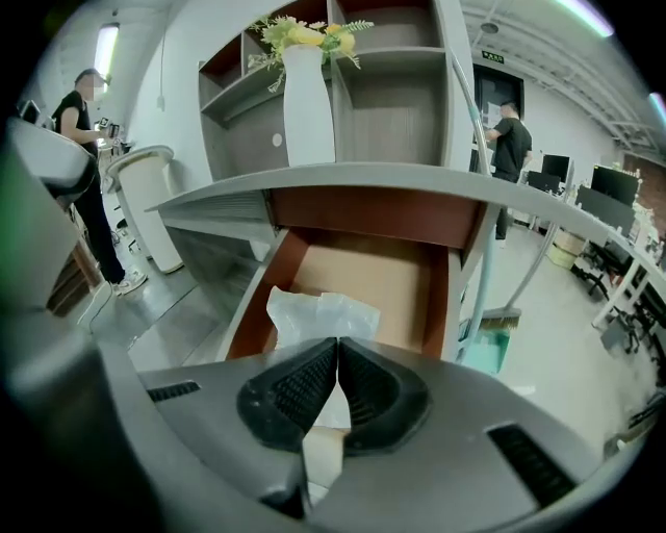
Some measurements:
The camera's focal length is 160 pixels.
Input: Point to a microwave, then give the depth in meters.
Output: I don't see any microwave in this image.
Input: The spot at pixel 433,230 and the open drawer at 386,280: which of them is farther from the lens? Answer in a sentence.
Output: The open drawer at 386,280 is deeper.
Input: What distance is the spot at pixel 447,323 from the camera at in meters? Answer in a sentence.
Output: It's 0.108 meters away.
